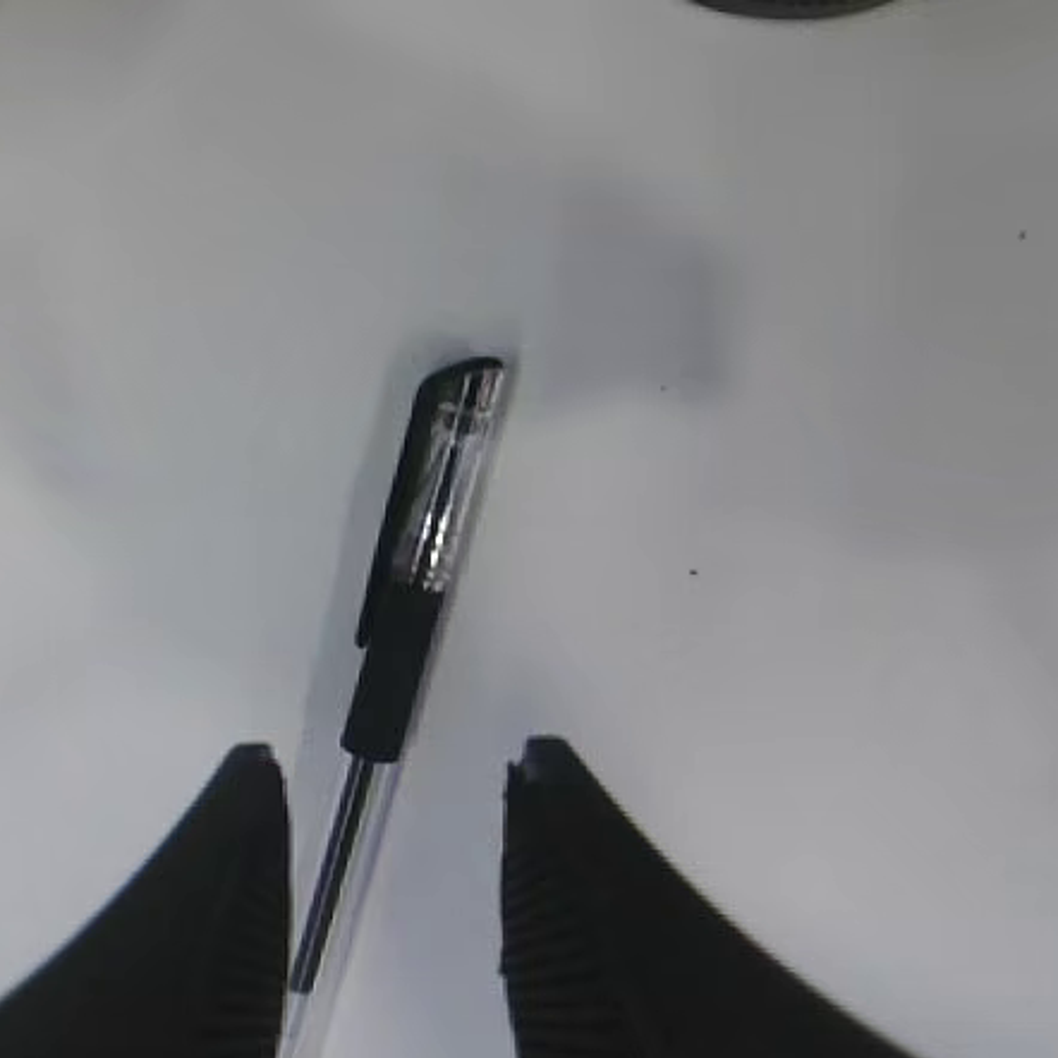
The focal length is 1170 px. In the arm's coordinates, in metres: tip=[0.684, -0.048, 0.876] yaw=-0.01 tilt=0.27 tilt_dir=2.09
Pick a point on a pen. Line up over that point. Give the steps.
Pen: at (448, 436)
Going straight down, the gripper lands at: (437, 595)
Gap right in the picture ≈ 0.002 m
Gap up in the picture ≈ 0.026 m
Picture right, in the arm's axes = (cos(yaw), sin(yaw)) = (cos(-0.01), sin(-0.01)) = (1.000, -0.010)
Picture up, in the arm's axes = (-sin(yaw), cos(yaw)) = (0.010, 1.000)
Move = gap right × picture right + gap up × picture up = 0.002 × (1.000, -0.010) + 0.026 × (0.010, 1.000) = (0.002, 0.026) m
Goal = tip + move = (0.684, -0.048) + (0.002, 0.026) = (0.686, -0.022) m
Length of the move = √(0.002² + 0.026²) = 0.026 m
Lined up before the move (within 0.02 m)? 0.026 ≥ 0.02, so no
